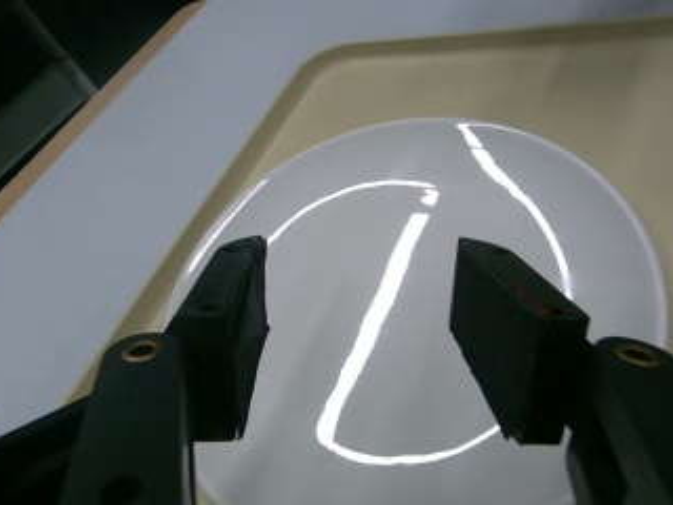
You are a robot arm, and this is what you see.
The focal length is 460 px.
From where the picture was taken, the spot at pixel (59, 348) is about ten inches away.
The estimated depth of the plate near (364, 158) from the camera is ten inches.
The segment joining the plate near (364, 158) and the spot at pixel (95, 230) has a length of eight inches.
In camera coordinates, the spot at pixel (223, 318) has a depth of three inches.
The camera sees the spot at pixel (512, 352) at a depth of three inches.
